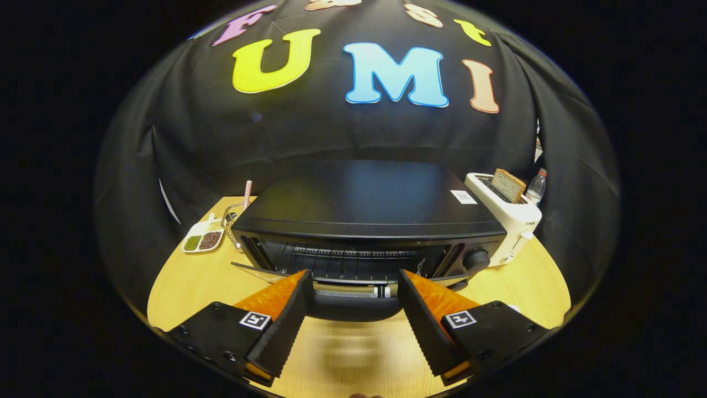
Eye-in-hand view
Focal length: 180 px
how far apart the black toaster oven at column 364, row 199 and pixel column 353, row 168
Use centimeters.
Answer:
11.4 cm or so.
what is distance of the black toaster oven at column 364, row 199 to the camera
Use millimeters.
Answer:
The camera is 218 mm from the black toaster oven at column 364, row 199.
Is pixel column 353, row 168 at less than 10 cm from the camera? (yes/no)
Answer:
no
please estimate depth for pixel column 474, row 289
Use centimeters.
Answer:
That's 26.1 cm.
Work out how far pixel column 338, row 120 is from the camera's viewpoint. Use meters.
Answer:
Somewhere near 0.480 m.
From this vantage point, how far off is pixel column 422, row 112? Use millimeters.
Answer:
Looks like 487 mm.
